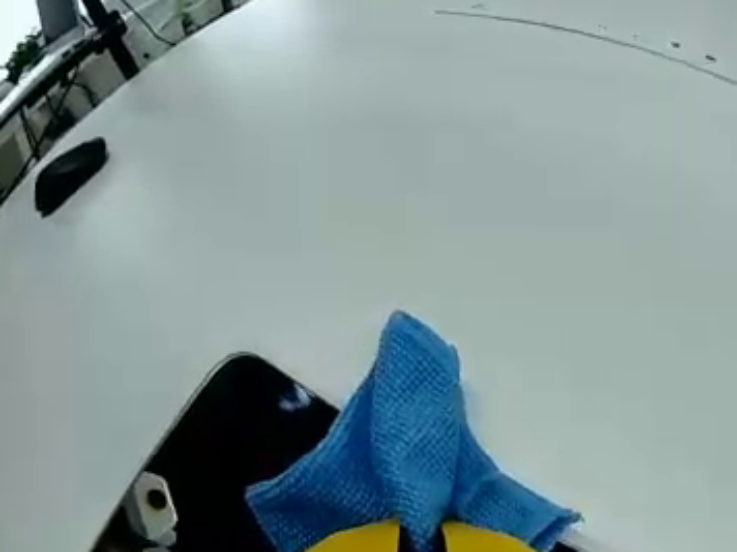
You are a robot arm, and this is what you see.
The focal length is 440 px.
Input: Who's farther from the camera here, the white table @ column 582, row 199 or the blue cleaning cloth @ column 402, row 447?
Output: The white table.
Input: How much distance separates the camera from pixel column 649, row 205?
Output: 0.181 metres.
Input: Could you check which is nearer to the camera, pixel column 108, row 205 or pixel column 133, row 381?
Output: Pixel column 133, row 381.
